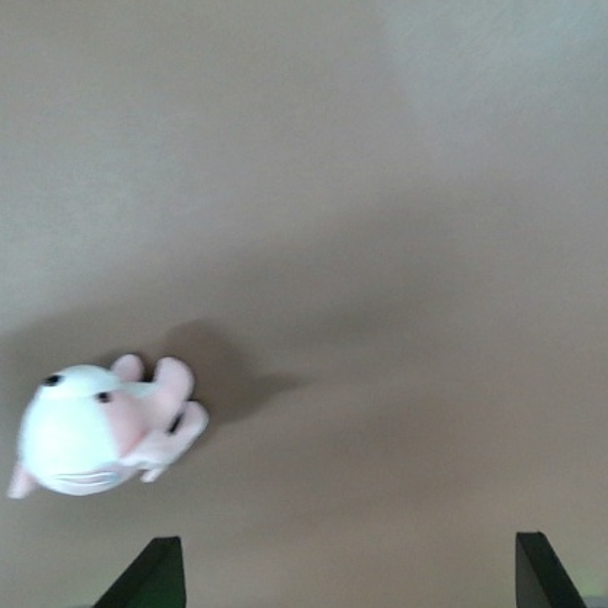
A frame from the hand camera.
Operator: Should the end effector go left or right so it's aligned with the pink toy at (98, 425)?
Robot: Left, judging by the image.
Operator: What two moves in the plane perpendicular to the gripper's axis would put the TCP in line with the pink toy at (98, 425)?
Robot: Move the gripper 9.2 in to the left and 2.0 in down.
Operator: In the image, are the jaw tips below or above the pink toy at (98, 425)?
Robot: In the image, the jaw tips are below the pink toy at (98, 425).
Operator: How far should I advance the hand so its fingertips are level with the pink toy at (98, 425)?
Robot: The pink toy at (98, 425) is 12.4 in ahead.
